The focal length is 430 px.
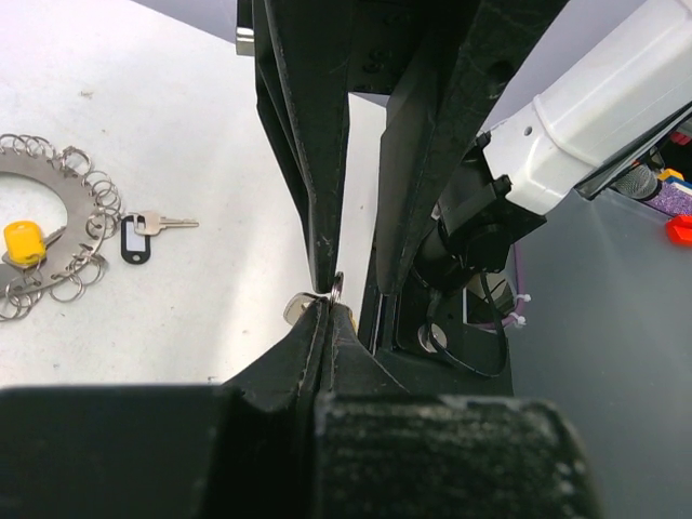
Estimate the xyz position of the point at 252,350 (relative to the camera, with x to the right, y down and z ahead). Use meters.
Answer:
(-0.073, 0.069, 0.339)

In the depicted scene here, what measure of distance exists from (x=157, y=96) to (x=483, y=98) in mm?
429

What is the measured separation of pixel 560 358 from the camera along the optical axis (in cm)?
44.8

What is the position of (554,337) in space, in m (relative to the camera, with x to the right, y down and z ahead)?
(0.230, 0.080, 0.461)

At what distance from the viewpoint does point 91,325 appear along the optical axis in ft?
1.005

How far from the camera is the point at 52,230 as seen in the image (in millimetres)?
333

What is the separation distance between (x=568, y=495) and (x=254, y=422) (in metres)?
0.028

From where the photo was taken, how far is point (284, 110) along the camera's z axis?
0.145m

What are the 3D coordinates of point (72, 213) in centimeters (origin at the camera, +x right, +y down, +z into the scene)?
(-22.0, -4.1, 34.2)

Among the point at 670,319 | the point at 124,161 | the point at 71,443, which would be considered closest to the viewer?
the point at 71,443

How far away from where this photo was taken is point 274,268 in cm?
38.5

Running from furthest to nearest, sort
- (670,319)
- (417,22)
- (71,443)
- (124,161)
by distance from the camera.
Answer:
(670,319), (124,161), (417,22), (71,443)

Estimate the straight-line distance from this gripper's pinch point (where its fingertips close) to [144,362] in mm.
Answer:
217

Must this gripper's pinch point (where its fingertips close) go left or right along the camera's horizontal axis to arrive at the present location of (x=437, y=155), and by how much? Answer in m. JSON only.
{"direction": "right", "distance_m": 0.032}

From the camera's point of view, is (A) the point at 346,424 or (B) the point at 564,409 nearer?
(A) the point at 346,424

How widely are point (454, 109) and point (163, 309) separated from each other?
0.942 ft

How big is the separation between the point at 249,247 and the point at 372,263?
123 mm

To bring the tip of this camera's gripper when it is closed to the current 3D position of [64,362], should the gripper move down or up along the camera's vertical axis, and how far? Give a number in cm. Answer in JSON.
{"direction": "down", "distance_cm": 5.0}

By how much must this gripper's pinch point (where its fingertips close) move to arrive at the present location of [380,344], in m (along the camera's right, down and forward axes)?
(0.038, 0.055, 0.235)

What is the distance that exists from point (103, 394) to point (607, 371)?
53.8 cm

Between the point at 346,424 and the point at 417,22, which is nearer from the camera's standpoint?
the point at 346,424

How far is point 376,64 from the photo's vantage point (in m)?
0.129

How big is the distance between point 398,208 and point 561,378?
15.26 inches

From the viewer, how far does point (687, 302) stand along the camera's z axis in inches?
23.04

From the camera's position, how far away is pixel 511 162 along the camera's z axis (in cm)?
29.9

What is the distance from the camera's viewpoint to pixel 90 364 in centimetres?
29.3
